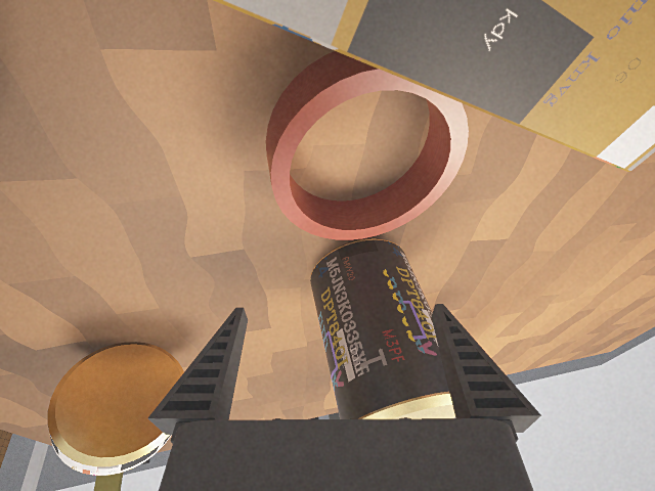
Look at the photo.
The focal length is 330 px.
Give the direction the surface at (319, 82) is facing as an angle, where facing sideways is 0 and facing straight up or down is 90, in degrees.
~0°
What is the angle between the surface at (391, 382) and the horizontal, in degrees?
~90°
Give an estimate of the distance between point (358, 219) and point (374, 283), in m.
~0.04 m
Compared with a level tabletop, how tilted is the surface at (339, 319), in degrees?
~90°
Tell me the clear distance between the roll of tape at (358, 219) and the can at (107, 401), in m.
~0.17 m
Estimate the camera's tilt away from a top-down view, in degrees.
~51°
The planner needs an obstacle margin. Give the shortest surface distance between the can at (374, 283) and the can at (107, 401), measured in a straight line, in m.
~0.12 m
